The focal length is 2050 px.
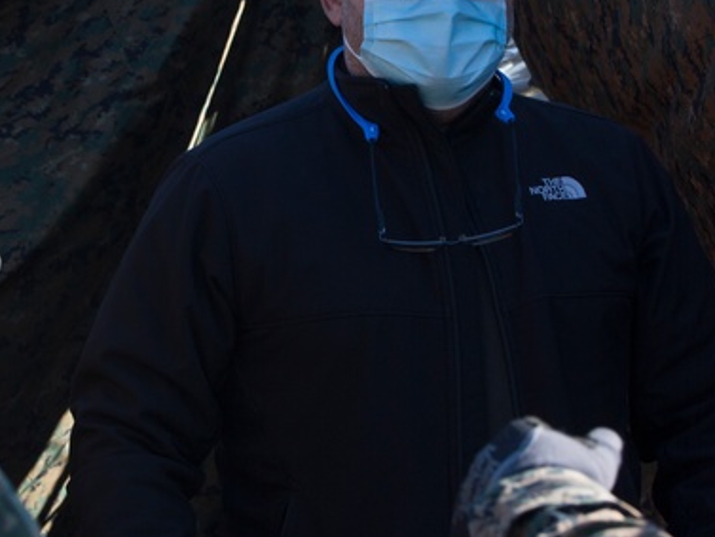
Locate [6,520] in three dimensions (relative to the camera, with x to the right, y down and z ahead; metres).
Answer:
(-0.34, 0.24, 1.98)

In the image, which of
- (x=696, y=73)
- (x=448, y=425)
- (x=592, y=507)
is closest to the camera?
(x=592, y=507)

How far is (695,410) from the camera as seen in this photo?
313cm

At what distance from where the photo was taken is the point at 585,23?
422 cm

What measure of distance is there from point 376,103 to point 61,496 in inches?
51.0

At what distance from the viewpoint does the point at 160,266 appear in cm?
303

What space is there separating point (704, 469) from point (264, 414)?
0.67 meters

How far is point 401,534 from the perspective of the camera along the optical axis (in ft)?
9.67

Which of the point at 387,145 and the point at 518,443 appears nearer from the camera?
the point at 518,443

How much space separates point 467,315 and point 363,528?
341 mm

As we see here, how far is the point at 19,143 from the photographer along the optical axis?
4059 mm

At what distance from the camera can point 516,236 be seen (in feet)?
10.0

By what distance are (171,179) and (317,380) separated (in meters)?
0.40

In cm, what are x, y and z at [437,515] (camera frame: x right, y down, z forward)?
(11, 35, 295)

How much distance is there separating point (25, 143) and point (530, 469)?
83.6 inches

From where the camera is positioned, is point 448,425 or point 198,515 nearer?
point 448,425

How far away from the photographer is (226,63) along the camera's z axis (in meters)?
4.18

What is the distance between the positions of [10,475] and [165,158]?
2.29 feet

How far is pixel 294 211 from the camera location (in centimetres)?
303

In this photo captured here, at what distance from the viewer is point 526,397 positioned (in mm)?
2979

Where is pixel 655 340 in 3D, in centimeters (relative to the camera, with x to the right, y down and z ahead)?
(45, 11, 313)

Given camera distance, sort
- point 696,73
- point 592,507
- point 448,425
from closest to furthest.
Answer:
point 592,507, point 448,425, point 696,73
